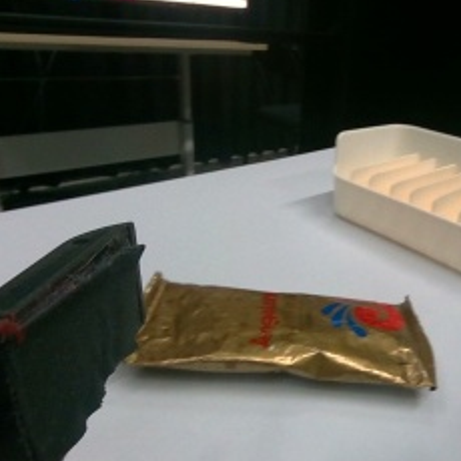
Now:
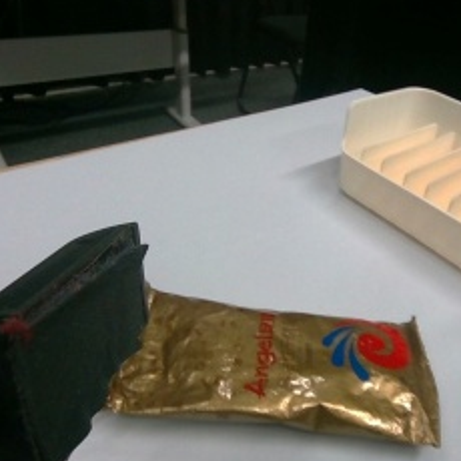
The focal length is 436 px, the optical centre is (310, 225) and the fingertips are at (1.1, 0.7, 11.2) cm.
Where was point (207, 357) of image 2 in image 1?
[215, 321]
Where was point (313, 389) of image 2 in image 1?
[314, 342]
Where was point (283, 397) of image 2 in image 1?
[286, 348]
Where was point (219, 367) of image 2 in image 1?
[226, 328]
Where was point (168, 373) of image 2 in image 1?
[179, 337]
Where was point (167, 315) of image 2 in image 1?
[178, 296]
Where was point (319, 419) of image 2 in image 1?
[321, 367]
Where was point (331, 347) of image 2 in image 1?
[330, 314]
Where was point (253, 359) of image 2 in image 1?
[257, 322]
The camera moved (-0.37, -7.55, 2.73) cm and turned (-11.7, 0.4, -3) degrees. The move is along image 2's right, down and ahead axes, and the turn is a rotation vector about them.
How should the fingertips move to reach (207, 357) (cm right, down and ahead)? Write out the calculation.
Match in image 1: (215, 321)
Lens distortion: small
With the camera's turn undone = (215, 321) rotated by (11.7, -0.4, 3) degrees = (211, 226)
Parallax in y = 226 - 357 = -131 px
Pixels from centre = 226 - 225 = 1 px
Depth = (focal length × move down - pixels from centre × move ahead) / parallax = (436 × (-7.55) - 1 × 2.73) / (-131) = (-3291.8 - 2.73) / (-131) = -3294.53 / (-131) = 25.1 cm
Right of the camera = (x - centre x) × depth / focal length = (207 - 310) × 25.1 / 436 = -5.9 cm
Down from the camera = (y - centre y) × depth / focal length = (357 - 225) × 25.1 / 436 = 7.6 cm
From the fingertips = (right, down, depth) - fingertips = (-5.9, 7.6, 25.1) - (1.1, 0.7, 11.2) = (-7.0, 6.9, 13.9) cm
Between the fingers? no
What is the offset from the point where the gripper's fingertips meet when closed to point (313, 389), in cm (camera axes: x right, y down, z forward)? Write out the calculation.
Match in image 1: (314, 342)
Lens distortion: small
With the camera's turn undone = (314, 342) rotated by (11.7, -0.4, 3) degrees = (307, 250)
Parallax in y = 250 - 389 = -139 px
Pixels from centre = 250 - 225 = 25 px
Depth = (focal length × move down - pixels from centre × move ahead) / parallax = (436 × (-7.55) - 25 × 2.73) / (-139) = (-3291.8 - 68.25) / (-139) = -3360.05 / (-139) = 24.2 cm
Right of the camera = (x - centre x) × depth / focal length = (313 - 310) × 24.2 / 436 = 0.2 cm
Down from the camera = (y - centre y) × depth / focal length = (389 - 225) × 24.2 / 436 = 9.1 cm
From the fingertips = (right, down, depth) - fingertips = (0.2, 9.1, 24.2) - (1.1, 0.7, 11.2) = (-0.9, 8.4, 13.0) cm
Between the fingers? no
